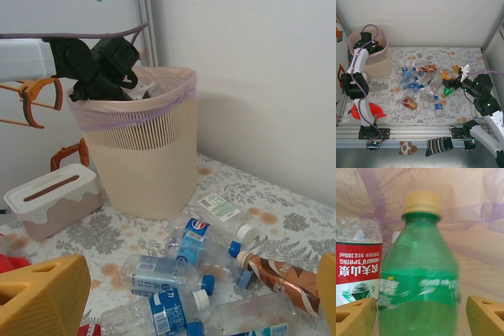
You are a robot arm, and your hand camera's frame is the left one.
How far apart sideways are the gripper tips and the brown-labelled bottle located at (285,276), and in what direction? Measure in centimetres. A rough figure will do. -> Right: 14 centimetres
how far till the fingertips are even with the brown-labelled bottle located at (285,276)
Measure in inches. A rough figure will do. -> Around 10 inches
